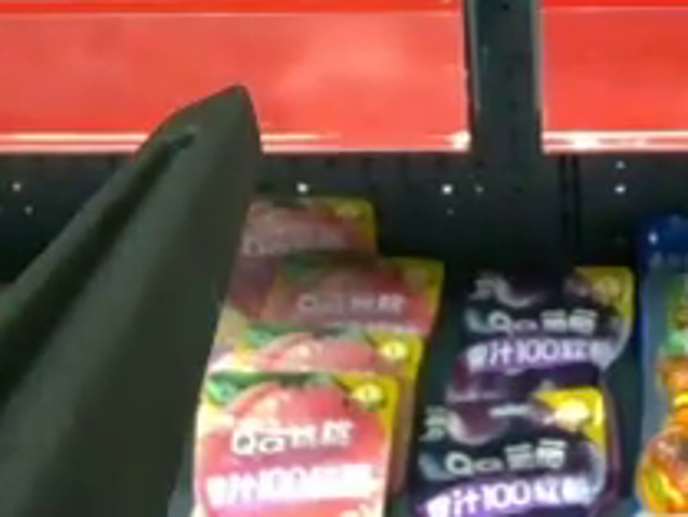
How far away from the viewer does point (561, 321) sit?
67.3 centimetres

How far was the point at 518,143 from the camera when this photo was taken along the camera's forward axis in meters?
0.273

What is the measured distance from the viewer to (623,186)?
0.678 m

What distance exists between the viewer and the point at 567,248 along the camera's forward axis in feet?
2.355

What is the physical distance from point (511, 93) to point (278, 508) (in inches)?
15.53

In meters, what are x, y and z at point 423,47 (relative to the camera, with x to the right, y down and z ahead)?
(0.019, -0.051, 0.263)

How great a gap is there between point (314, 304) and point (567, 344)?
166 millimetres

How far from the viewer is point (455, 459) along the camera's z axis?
0.628 metres

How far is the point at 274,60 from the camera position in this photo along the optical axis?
0.273 meters

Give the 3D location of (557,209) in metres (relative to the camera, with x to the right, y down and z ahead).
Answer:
(0.141, -0.032, 0.700)

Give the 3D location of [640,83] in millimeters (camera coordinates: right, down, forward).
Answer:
(71, -42, 251)

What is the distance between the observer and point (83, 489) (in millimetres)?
91

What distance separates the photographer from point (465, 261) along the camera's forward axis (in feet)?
2.426

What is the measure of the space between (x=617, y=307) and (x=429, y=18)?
443mm

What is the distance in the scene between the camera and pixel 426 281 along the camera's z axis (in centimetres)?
71.1

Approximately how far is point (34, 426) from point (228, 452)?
0.559 m
